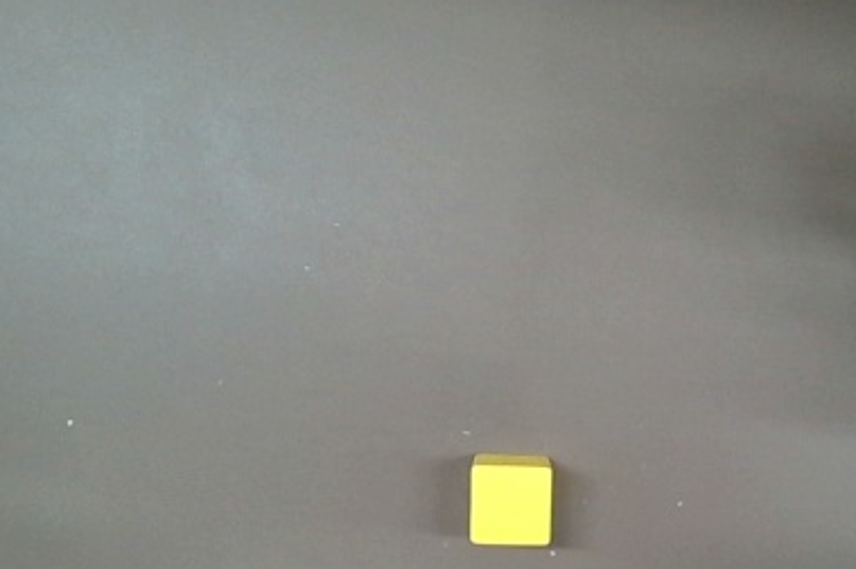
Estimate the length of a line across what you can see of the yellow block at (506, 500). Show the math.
Real size ≈ 5.0 cm
Endpoints: (470, 500), (552, 500)
Size in the image = 552 - 470 = 82 px
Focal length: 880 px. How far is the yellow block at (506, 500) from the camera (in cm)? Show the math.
Depth = focal length × real size / size in the image = 880 × 5.0 / 82 = 53.7 cm
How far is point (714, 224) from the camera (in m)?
0.57
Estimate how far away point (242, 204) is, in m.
0.57
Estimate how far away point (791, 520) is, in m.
0.59
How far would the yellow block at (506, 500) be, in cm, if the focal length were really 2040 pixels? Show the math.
Depth = focal length × real size / size in the image = 2040 × 5.0 / 82 = 124.4 cm
